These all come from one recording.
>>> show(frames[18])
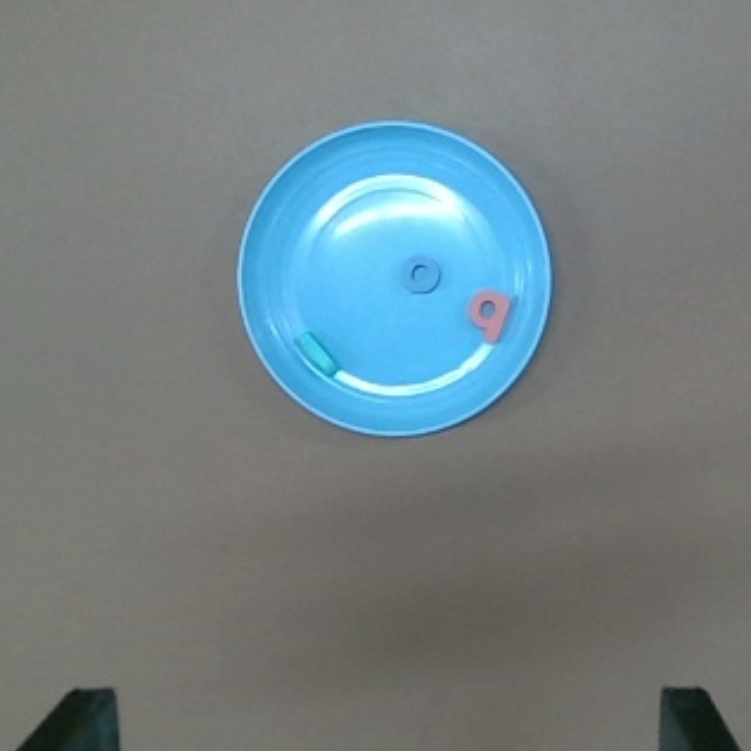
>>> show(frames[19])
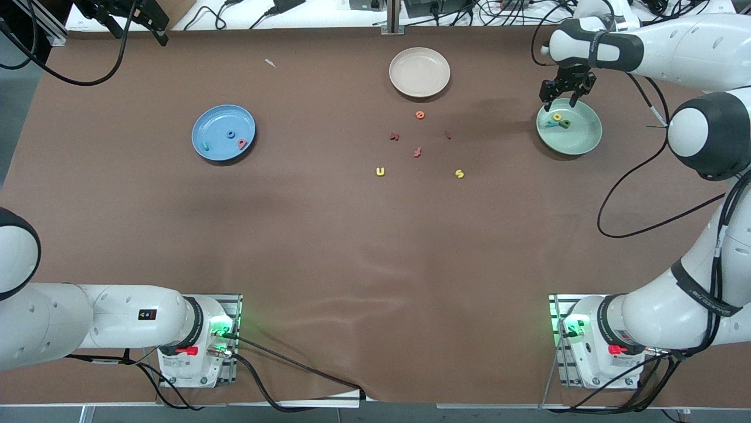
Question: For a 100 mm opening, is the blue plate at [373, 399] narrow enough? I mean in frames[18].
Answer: No

